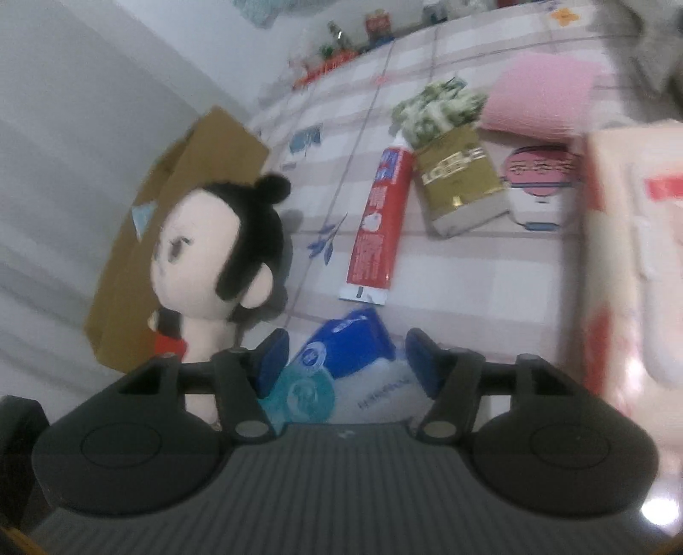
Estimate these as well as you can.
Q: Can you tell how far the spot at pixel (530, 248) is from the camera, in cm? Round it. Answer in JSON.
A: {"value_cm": 19}
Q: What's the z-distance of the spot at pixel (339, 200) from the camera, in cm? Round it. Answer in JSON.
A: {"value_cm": 32}
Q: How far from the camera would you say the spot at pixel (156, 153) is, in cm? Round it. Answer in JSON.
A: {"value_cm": 125}
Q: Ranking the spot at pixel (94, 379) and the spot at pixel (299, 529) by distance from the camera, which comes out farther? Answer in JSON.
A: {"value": "spot at pixel (94, 379)"}
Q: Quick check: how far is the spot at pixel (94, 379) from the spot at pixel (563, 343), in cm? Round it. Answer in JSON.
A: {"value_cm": 145}
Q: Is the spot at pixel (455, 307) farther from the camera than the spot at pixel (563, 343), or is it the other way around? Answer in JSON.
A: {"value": "spot at pixel (455, 307)"}
